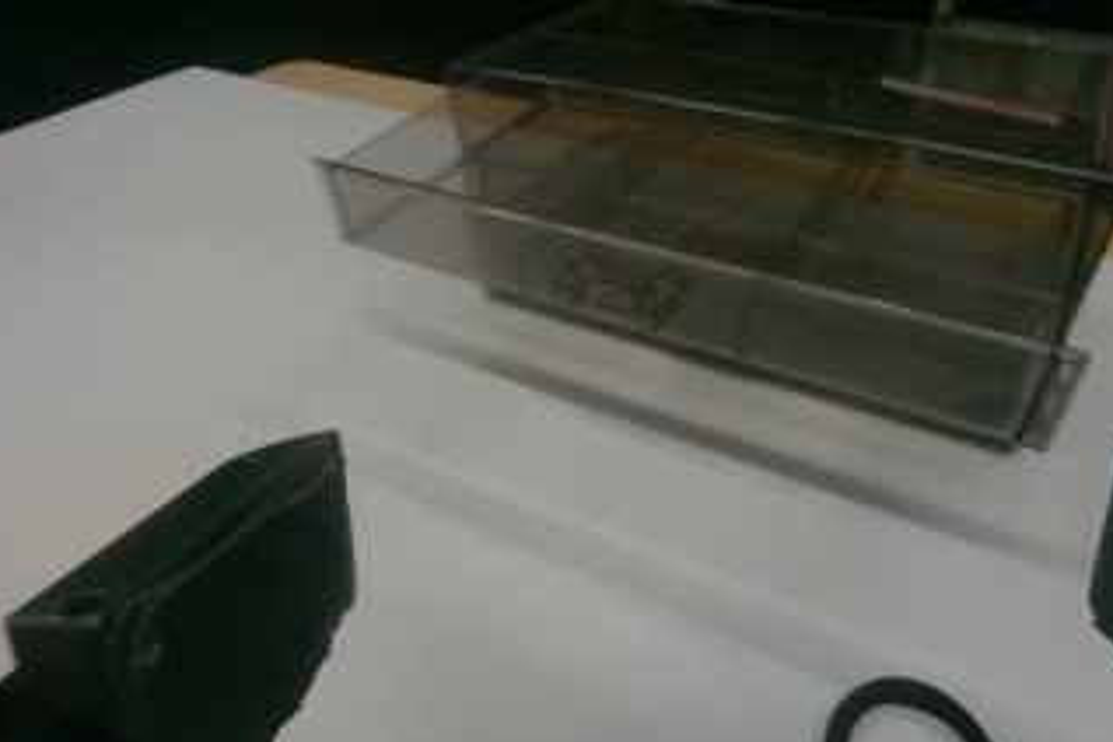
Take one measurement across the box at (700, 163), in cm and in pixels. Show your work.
Physical size: about 22.9 cm
Edge pixels: (443, 101), (1096, 259)
Size in the image = sqrt((1096 - 443)^2 + (259 - 101)^2) = 672 px
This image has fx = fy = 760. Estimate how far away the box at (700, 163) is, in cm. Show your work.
Distance = focal length * physical size / size in the image = 760 * 22.9 / 672 = 25.9 cm
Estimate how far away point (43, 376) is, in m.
0.319
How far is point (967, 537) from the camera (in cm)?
24.8
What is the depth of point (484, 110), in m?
0.285
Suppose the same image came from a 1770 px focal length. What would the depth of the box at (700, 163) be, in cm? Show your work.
Distance = focal length * physical size / size in the image = 1770 * 22.9 / 672 = 60.3 cm
